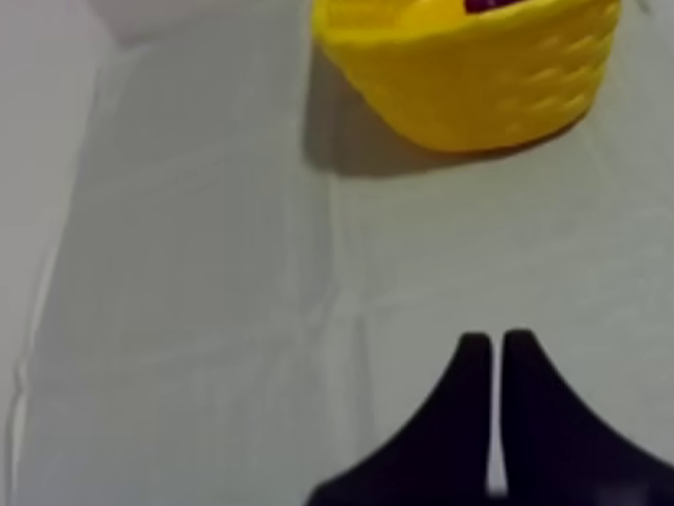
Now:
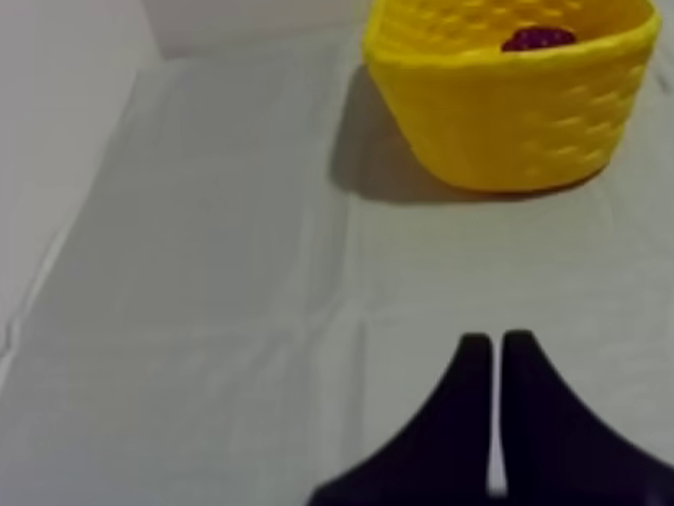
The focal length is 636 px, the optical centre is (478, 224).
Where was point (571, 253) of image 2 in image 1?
[565, 210]
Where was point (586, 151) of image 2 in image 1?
[568, 98]
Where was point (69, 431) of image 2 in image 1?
[94, 472]
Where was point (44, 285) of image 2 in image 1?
[42, 320]
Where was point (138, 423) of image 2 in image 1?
[157, 455]
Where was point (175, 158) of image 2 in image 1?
[147, 158]
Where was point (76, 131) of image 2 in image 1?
[43, 152]
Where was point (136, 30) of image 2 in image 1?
[87, 28]
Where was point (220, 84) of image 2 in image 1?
[181, 68]
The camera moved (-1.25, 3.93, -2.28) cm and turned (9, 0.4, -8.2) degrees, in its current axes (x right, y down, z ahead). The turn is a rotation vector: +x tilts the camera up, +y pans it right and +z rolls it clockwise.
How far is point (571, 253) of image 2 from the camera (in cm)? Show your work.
Same point in image 1: (565, 210)
Lens distortion: small
Corrected for the turn = (565, 210) rotated by (-9, -0.4, 8.2) degrees = (555, 322)
Parallax in y = 322 - 253 = 69 px
Pixels from centre = 322 - 224 = 98 px
Depth = (focal length × move down - pixels from centre × move ahead) / parallax = (636 × 3.93 - 98 × (-2.28)) / 69 = (2499.48 - (-223.44)) / 69 = 2722.92 / 69 = 39.5 cm
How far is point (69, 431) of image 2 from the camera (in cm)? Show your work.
Same point in image 1: (94, 472)
Lens distortion: too large to triangulate
Depth ≈ 31.5 cm
